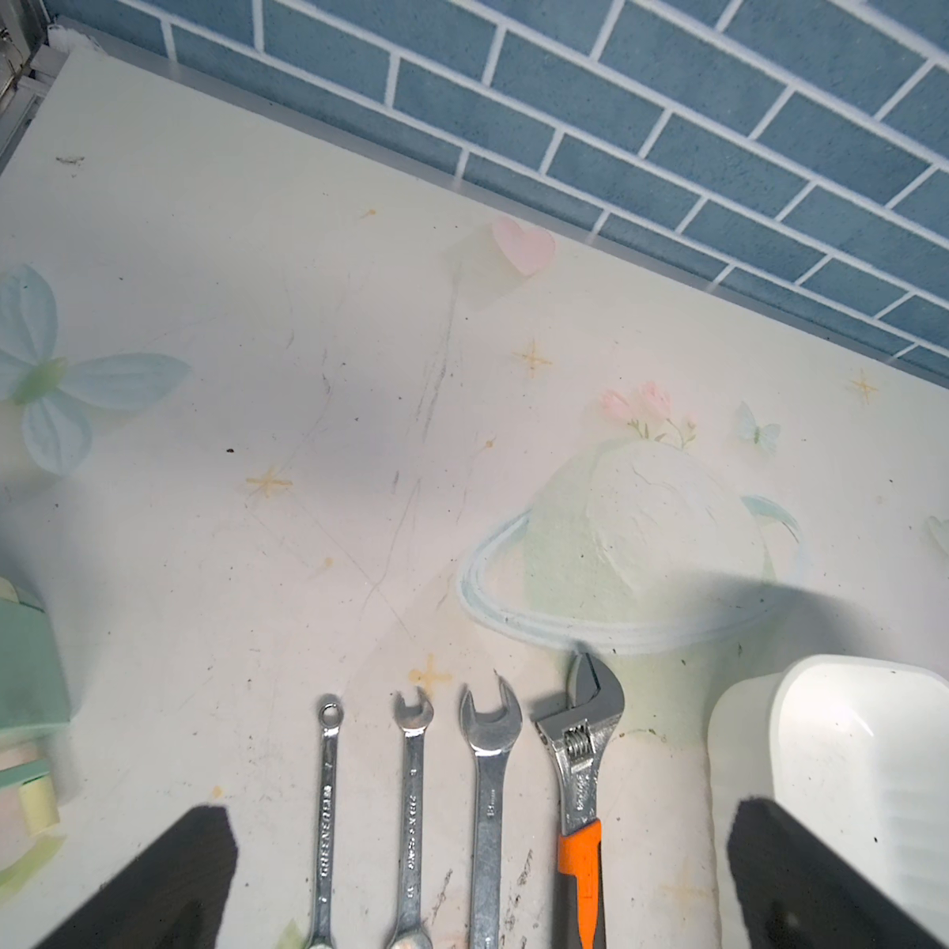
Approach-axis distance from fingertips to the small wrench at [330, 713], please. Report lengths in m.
approx. 0.138 m
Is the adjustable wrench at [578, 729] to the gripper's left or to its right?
right
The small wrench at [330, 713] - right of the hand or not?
no
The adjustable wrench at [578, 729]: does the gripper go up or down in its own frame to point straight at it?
down
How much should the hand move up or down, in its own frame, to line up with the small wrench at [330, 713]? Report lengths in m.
down 0.126 m
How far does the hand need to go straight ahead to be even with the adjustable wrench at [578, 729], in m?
approx. 0.152 m
